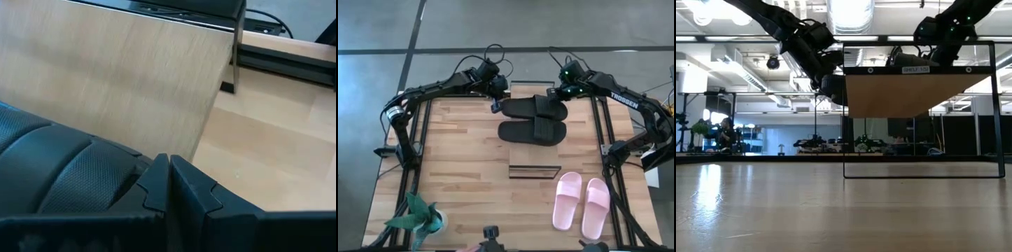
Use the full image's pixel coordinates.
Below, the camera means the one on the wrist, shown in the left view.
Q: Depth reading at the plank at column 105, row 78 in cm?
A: 14.7 centimetres
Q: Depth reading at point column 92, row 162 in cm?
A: 9.8 centimetres
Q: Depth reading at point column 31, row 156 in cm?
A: 9.6 centimetres
